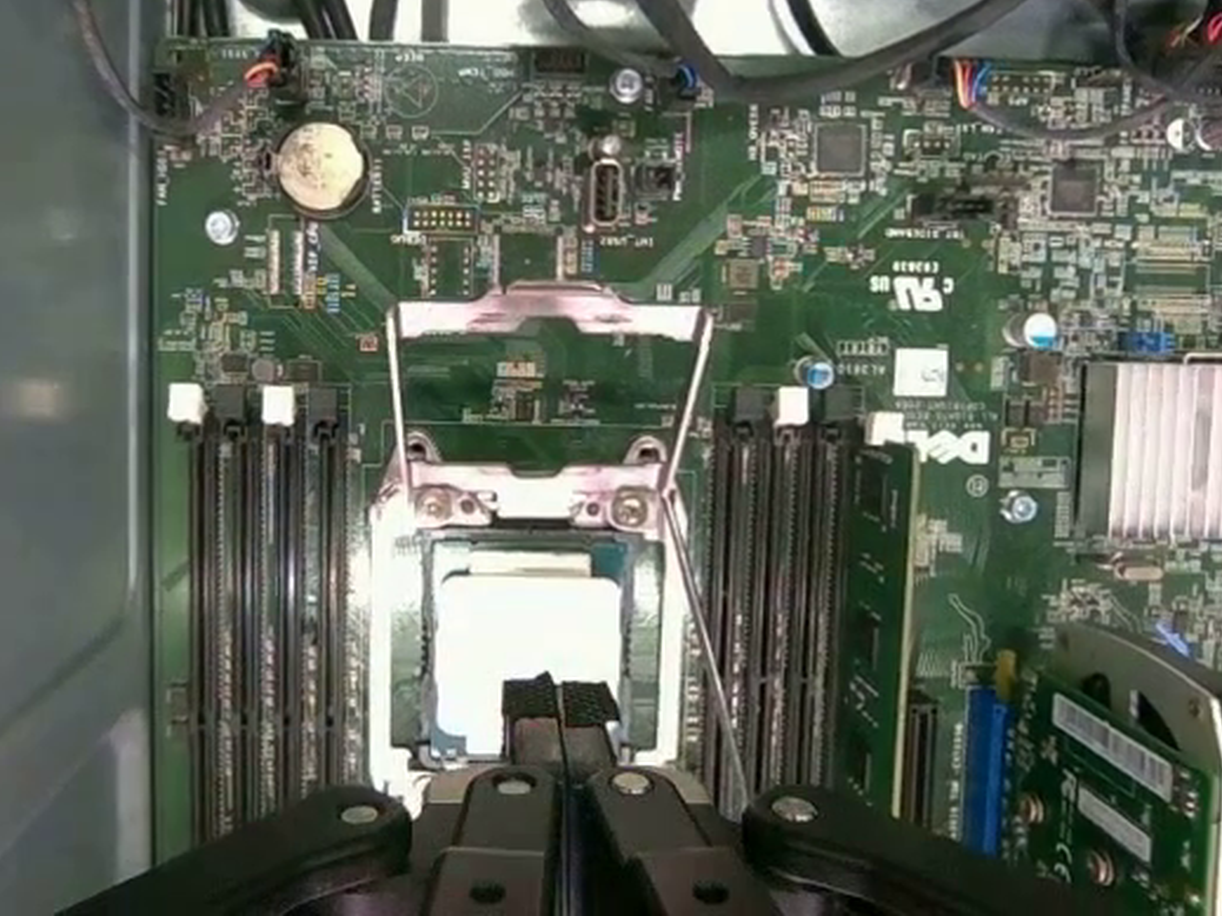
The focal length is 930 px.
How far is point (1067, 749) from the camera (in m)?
0.198
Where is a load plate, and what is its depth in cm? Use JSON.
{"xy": [552, 297], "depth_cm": 22.1}
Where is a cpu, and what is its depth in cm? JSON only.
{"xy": [512, 641], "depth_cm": 22.0}
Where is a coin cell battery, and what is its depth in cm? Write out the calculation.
Position in the image: (314, 166)
Opposite edges: (286, 133), (357, 204)
Size in pixels = sqrt((357 - 286)^2 + (204 - 133)^2) = 100 px
Actual size: about 2.3 cm
Distance from the camera = focal length * actual size / size in pixels = 930 * 2.3 / 100 = 21.4 cm
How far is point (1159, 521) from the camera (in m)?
0.218
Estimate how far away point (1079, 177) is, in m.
0.224
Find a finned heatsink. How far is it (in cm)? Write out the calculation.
Position in the image: (1166, 448)
Opposite edges: (1167, 361), (1167, 540)
Size in pixels = 540 - 361 = 179 px
Actual size: about 4.3 cm
Distance from the camera = focal length * actual size / size in pixels = 930 * 4.3 / 179 = 22.3 cm
